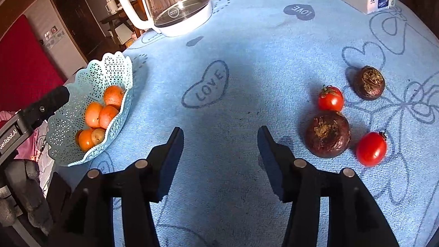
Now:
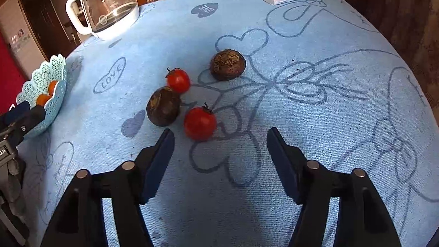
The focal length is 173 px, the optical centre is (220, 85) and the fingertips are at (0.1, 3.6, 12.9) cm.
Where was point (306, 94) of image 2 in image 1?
[424, 114]
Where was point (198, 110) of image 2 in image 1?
[376, 137]
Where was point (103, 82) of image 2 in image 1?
[197, 92]
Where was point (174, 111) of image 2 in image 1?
[348, 139]
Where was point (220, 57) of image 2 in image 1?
[367, 75]
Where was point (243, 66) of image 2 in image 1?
[383, 86]
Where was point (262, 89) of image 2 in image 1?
[399, 110]
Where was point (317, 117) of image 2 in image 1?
[432, 135]
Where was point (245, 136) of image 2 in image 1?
[398, 157]
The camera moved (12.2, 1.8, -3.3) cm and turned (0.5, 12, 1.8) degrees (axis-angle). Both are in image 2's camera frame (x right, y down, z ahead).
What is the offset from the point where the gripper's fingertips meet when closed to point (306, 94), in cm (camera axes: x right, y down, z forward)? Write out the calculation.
Match in image 1: (424, 114)
Lens distortion: too large to triangulate
Estimated depth ≈ 16.1 cm
Right of the camera ≈ 8.8 cm
Down from the camera ≈ 0.9 cm
Offset = (right, down, depth) − fingertips = (8.8, 0.9, 16.1) − (0.1, 3.6, 12.9) = (8.7, -2.7, 3.2) cm
Between the fingers? no
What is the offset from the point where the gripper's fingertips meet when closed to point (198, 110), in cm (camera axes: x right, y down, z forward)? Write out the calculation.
Match in image 1: (376, 137)
Lens distortion: too large to triangulate
Estimated depth ≈ 14.5 cm
Right of the camera = (x − centre x) × depth ÷ focal length = (198 − 220) × 14.5 ÷ 173 = -1.8 cm
Down from the camera = (y − centre y) × depth ÷ focal length = (110 − 85) × 14.5 ÷ 173 = 2.1 cm
Offset = (right, down, depth) − fingertips = (-1.8, 2.1, 14.5) − (0.1, 3.6, 12.9) = (-1.9, -1.5, 1.6) cm
Between the fingers? no
